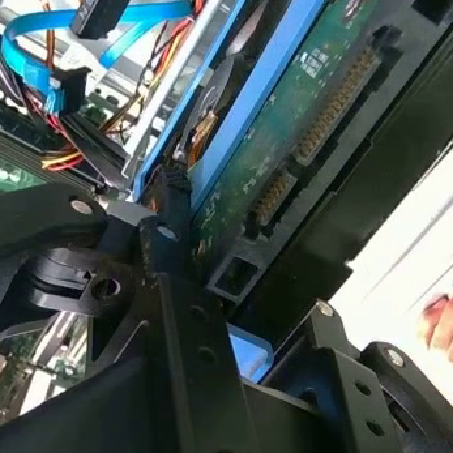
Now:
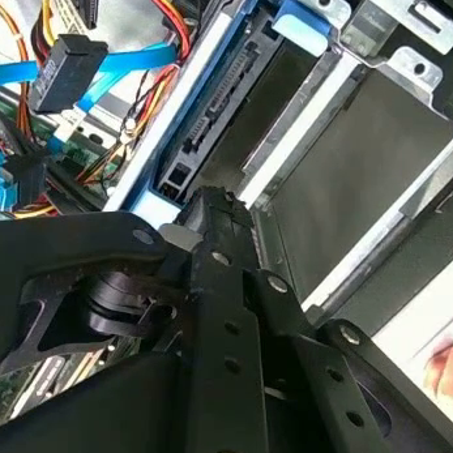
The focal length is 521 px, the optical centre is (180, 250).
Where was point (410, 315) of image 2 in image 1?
[402, 271]
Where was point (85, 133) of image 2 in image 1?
[102, 95]
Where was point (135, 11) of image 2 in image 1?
out of view
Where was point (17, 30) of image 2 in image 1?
out of view
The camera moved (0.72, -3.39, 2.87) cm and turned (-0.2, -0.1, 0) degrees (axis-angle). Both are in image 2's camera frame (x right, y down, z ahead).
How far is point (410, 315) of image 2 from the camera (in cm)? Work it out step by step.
In image 1: (402, 271)
Lens distortion: small
Corrected for the turn = (402, 271) rotated by (0.2, 0.1, 0) degrees = (403, 269)
Shift in y = 269 - 315 = -46 px
Pixels from centre = 269 - 250 = 19 px
Depth = (focal length · move down - pixels from centre · move ahead) / shift = (521 · (-3.39) - 19 · 2.87) / (-46) = (-1766.19 - 54.53) / (-46) = -1820.72 / (-46) = 39.6 cm
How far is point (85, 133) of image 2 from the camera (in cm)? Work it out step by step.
In image 1: (102, 95)
Lens distortion: small
Corrected for the turn = (102, 95) rotated by (0.2, 0.1, 0) degrees = (103, 93)
Shift in y = 93 - 133 = -40 px
Pixels from centre = 93 - 250 = -157 px
Depth = (focal length · move down - pixels from centre · move ahead) / shift = (521 · (-3.39) - (-157) · 2.87) / (-40) = (-1766.19 - (-450.59)) / (-40) = -1315.6 / (-40) = 32.9 cm
